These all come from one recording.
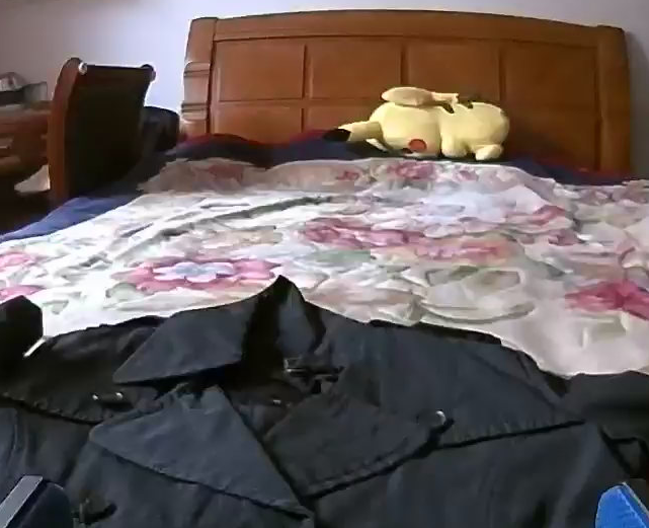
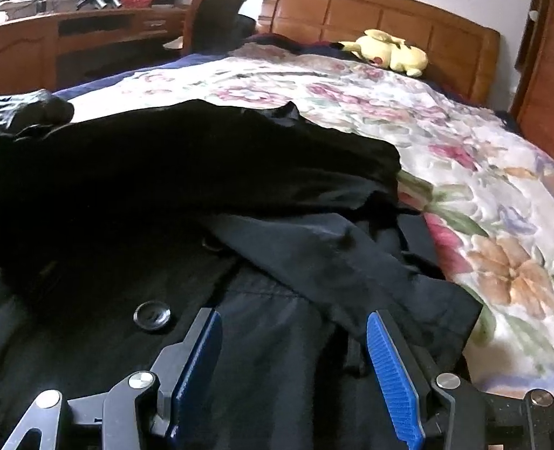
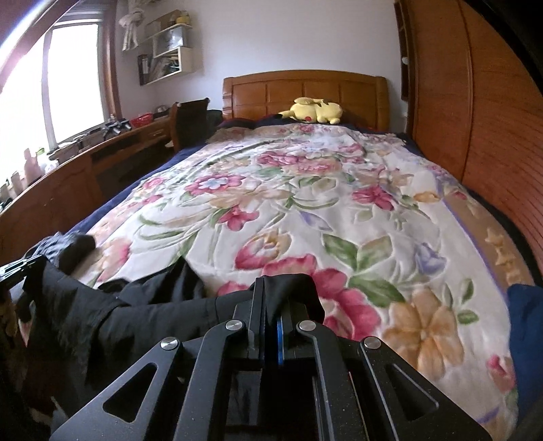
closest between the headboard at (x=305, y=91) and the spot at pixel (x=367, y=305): the spot at pixel (x=367, y=305)
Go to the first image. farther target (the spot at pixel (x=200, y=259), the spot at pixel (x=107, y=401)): the spot at pixel (x=200, y=259)
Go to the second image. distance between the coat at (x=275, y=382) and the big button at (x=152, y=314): 8.5 cm
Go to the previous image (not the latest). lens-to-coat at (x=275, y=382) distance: 16.4 cm
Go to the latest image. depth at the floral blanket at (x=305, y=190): 58.7 cm
